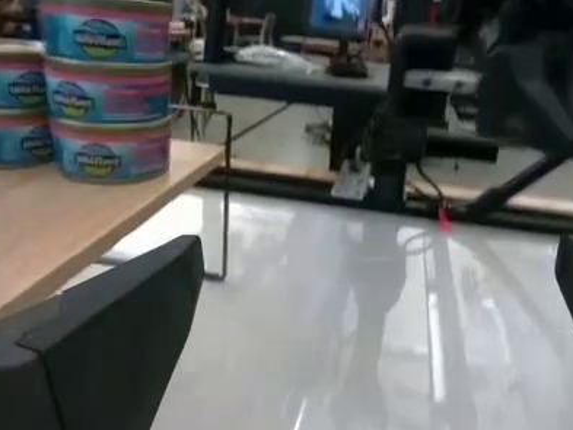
The tuna can @ x=107, y=152 is roughly 4.0cm across.
